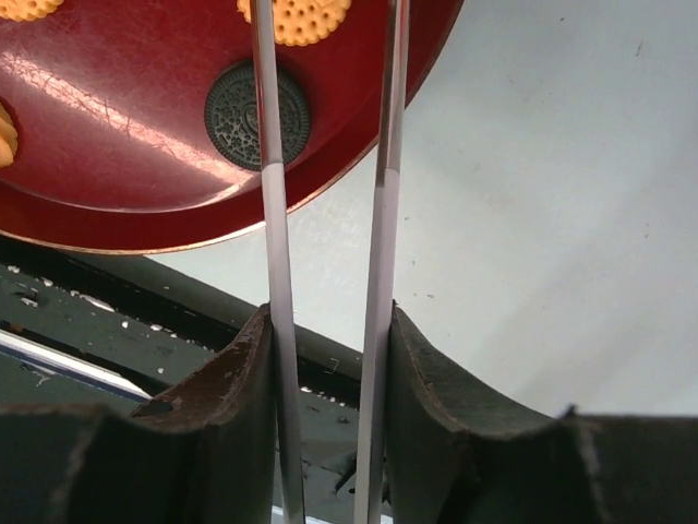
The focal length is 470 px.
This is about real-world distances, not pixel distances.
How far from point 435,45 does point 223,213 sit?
120mm

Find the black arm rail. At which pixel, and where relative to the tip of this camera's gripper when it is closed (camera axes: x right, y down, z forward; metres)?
[36,317], offset (-0.176, 0.015, 0.116)

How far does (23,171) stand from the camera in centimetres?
22.0

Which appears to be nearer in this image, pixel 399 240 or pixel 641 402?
pixel 399 240

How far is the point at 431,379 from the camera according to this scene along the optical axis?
0.090 metres

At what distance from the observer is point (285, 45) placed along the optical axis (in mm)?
198

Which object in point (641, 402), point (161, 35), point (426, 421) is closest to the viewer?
point (426, 421)

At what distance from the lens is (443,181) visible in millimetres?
237

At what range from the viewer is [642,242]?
26.0cm

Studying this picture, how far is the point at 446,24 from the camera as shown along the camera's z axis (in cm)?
17.9

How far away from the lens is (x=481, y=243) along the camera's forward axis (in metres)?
0.256

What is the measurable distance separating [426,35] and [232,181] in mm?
109

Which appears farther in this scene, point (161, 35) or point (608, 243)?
point (608, 243)

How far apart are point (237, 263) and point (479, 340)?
0.152 meters

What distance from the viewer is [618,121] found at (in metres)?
0.225

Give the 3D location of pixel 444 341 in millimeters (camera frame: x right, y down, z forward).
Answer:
(58, 48, 289)

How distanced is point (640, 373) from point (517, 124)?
198mm

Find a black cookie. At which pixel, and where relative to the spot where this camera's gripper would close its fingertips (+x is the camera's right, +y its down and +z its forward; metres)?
[232,116], offset (-0.045, -0.079, 0.052)

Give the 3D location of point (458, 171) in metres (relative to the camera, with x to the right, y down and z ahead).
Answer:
(0.054, -0.045, 0.235)
